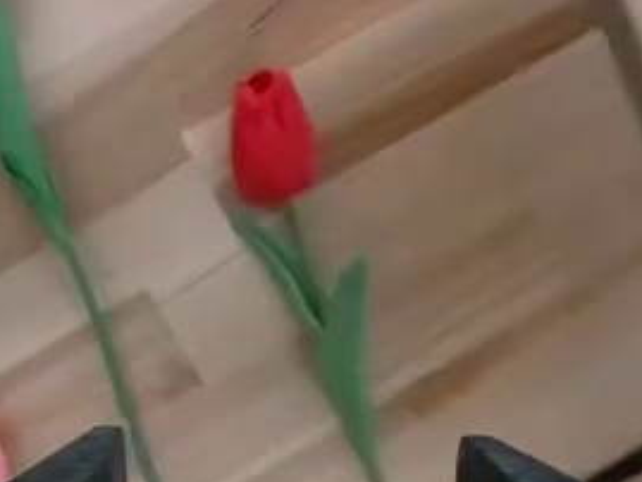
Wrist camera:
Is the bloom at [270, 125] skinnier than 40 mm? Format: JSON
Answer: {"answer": true}
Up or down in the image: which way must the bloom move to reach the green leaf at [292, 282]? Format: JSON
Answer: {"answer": "down"}
